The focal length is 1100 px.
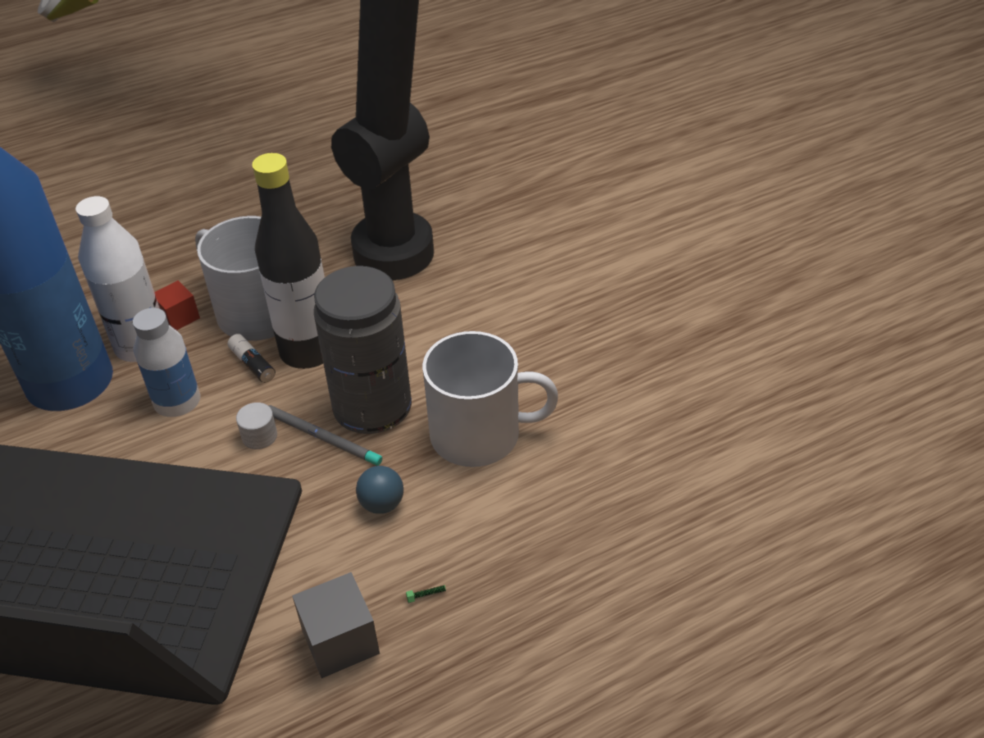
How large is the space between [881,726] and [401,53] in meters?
0.706

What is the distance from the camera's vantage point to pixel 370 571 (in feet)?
3.101

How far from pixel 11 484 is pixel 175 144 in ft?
1.855

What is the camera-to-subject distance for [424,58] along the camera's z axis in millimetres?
1547

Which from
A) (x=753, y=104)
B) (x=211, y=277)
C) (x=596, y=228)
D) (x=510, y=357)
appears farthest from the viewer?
(x=753, y=104)

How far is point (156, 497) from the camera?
0.994 m

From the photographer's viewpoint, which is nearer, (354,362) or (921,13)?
(354,362)

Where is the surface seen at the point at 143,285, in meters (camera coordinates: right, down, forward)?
(-0.345, -0.082, 1.084)

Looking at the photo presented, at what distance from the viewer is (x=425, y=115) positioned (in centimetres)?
144.5

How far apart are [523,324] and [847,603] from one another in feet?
1.422

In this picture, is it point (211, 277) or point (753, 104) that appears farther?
point (753, 104)

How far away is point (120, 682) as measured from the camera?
83.8cm

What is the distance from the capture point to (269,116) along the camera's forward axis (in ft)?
4.771

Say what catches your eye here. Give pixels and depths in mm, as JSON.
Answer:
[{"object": "block", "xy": [336, 624], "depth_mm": 852}, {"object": "battery", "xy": [251, 358], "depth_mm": 1108}]

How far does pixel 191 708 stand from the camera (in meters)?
0.860

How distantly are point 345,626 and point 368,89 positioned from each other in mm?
509

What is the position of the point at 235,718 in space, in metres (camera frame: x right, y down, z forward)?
(-0.199, 0.272, 0.853)

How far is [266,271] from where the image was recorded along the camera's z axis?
3.393 ft
